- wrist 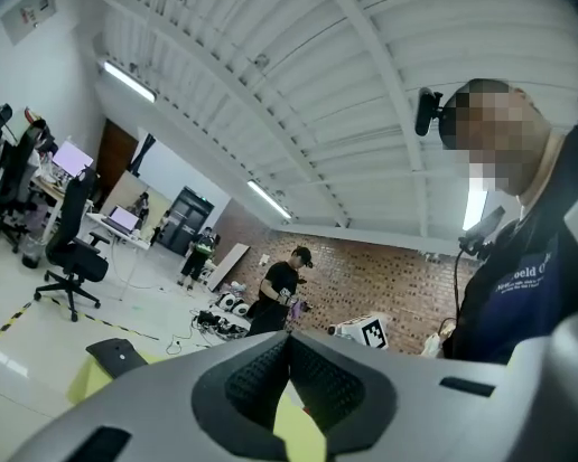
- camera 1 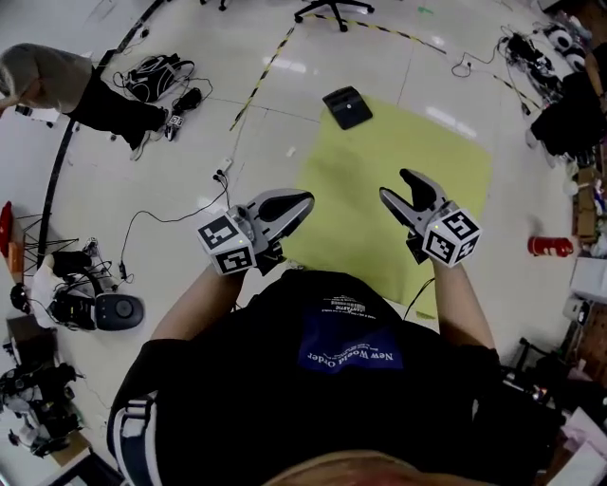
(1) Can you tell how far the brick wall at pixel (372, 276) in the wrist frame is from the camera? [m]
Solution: 2.55 metres
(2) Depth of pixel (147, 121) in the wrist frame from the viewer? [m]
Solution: 2.61 metres
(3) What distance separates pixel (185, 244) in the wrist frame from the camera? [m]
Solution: 7.63 metres
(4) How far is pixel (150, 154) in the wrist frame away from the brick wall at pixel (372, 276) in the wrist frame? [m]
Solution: 8.25 metres
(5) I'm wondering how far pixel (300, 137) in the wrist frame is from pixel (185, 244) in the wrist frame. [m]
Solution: 7.86 metres
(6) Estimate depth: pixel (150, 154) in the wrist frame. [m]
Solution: 5.30 metres
